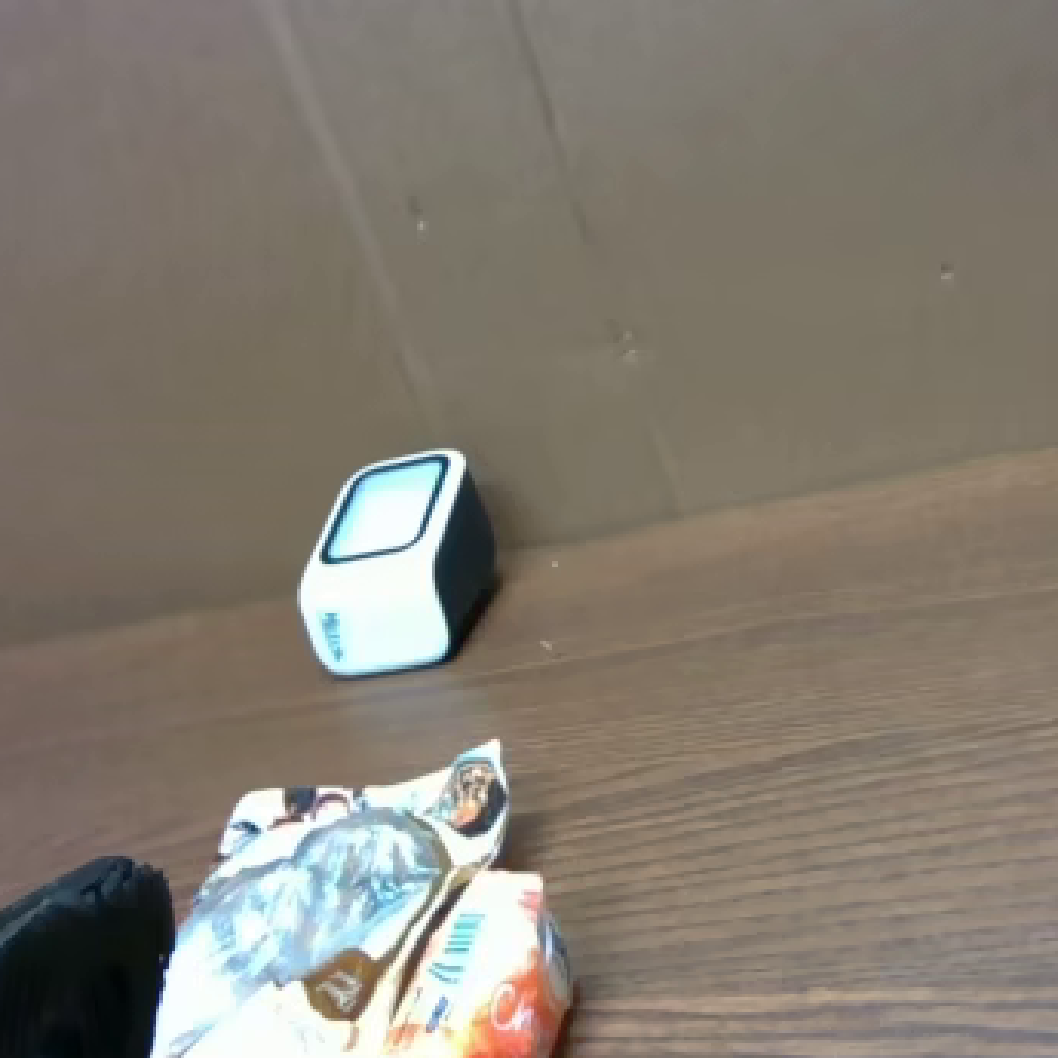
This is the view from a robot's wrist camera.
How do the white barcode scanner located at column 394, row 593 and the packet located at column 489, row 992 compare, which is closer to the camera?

packet

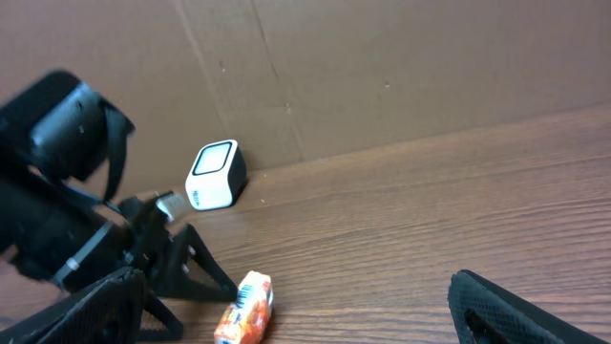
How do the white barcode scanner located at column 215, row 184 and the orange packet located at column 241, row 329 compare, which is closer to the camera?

orange packet

